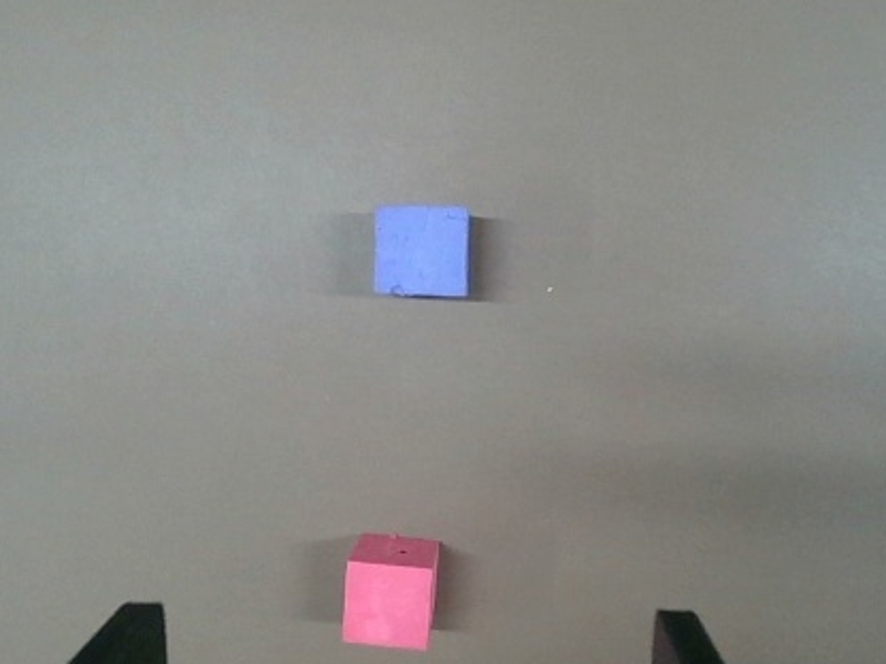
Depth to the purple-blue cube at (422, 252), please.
approximately 545 millimetres
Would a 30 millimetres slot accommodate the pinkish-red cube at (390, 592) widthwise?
no
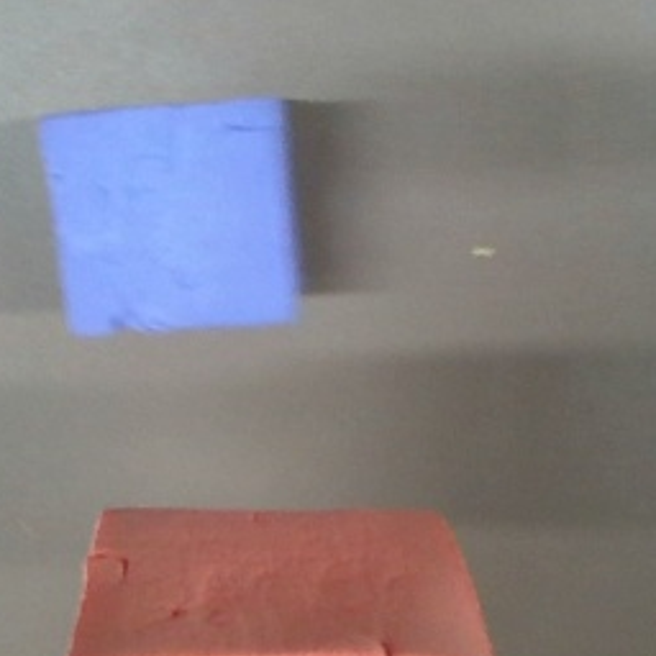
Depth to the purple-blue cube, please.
approximately 257 millimetres
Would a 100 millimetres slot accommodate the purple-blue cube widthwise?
yes
